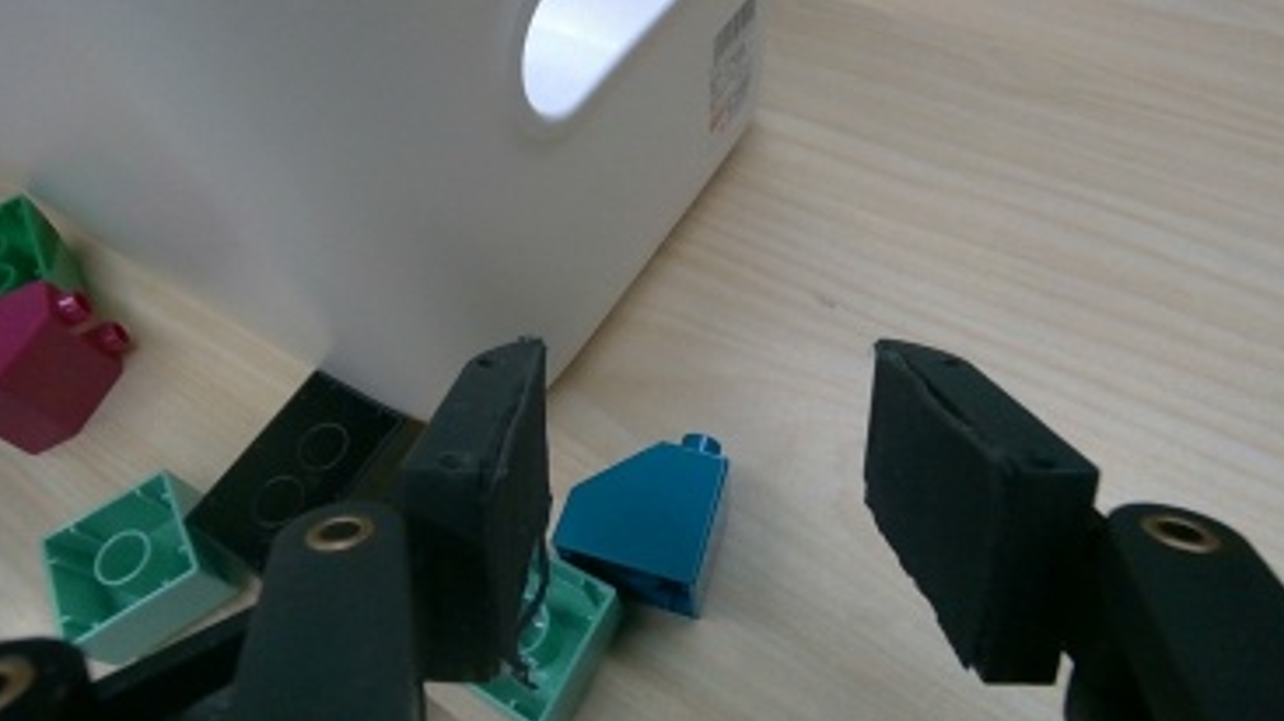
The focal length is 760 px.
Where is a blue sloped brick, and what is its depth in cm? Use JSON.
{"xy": [645, 519], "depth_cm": 16.2}
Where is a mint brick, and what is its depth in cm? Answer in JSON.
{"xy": [558, 638], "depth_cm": 16.4}
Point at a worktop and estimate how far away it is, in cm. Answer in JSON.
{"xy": [1128, 225], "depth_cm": 22.8}
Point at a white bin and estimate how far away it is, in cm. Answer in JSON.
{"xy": [306, 120], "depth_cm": 10.7}
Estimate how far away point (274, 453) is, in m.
0.188
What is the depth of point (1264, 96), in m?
0.251
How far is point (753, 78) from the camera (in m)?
0.228
